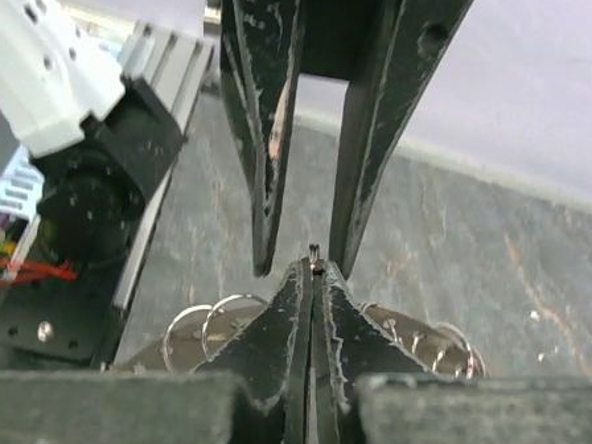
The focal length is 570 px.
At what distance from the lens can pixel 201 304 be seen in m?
0.463

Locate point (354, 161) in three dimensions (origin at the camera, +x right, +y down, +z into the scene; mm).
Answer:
(18, -18, 169)

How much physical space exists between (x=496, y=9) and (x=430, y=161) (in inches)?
7.16

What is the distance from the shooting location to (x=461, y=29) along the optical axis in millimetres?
626

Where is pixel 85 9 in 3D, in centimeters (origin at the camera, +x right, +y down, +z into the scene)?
(-23.4, -23.7, 64.1)

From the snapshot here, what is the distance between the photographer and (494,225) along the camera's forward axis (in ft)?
2.085

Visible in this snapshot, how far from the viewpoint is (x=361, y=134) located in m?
0.165

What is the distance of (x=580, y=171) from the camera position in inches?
30.04

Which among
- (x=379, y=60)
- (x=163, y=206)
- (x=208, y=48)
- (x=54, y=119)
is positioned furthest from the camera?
(x=208, y=48)

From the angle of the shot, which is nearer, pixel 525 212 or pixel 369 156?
pixel 369 156

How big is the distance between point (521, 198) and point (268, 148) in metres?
0.591

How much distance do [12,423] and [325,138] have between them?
24.32 inches

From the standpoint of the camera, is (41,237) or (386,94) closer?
(386,94)

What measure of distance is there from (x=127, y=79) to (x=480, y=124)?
1.626ft

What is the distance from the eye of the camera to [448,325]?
1.713ft

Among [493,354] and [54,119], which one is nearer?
[54,119]

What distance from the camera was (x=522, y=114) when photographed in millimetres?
703

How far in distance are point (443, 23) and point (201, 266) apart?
1.211 feet

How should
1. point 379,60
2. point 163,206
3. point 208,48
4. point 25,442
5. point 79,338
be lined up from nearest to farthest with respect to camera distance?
1. point 25,442
2. point 379,60
3. point 79,338
4. point 163,206
5. point 208,48

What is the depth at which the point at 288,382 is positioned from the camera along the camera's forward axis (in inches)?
3.00

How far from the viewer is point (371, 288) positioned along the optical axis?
526mm

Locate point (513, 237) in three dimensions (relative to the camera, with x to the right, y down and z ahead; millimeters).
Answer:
(245, 17, 632)

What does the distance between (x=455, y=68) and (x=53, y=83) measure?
0.482 metres
